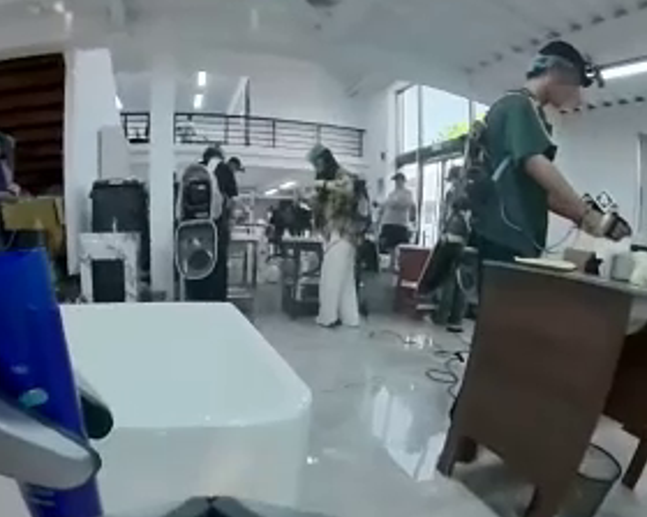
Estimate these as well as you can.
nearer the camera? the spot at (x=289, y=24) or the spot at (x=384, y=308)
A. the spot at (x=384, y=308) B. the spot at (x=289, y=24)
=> B
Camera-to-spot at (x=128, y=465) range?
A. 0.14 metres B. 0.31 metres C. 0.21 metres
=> B
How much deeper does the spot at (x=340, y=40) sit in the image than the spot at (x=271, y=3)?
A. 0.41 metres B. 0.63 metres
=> B
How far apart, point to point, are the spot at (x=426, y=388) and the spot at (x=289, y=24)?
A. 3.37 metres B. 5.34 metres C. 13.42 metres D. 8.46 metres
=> A
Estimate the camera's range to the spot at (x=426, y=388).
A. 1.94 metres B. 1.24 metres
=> A
